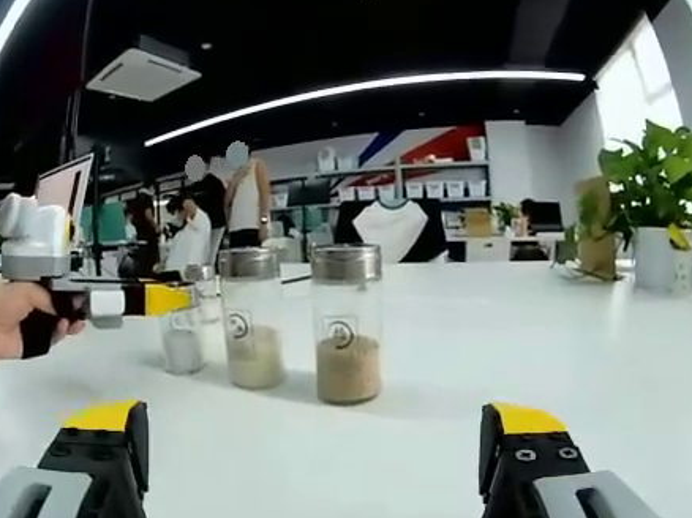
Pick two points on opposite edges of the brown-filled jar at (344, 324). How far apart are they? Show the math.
Physical span ≈ 5.1 cm
Edges: (313, 324), (381, 324)
Span in the image = 381 - 313 = 68 px
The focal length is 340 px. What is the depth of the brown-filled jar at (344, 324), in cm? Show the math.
Depth = focal length * physical span / span in the image = 340 * 5.1 / 68 = 25.5 cm
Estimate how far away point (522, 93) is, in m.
3.50
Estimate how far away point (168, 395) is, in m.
0.26
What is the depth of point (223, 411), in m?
0.24
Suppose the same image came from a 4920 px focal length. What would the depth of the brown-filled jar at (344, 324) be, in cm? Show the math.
Depth = focal length * physical span / span in the image = 4920 * 5.1 / 68 = 369.0 cm
